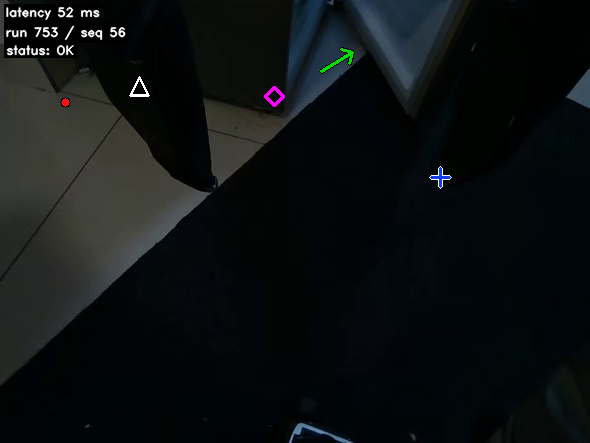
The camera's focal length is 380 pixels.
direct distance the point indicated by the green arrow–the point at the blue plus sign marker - 95 centimeters
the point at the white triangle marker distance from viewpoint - 7 centimeters
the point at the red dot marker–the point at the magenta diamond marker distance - 47 centimeters
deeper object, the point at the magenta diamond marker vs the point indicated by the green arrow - the point indicated by the green arrow
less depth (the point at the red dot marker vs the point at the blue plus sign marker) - the point at the blue plus sign marker
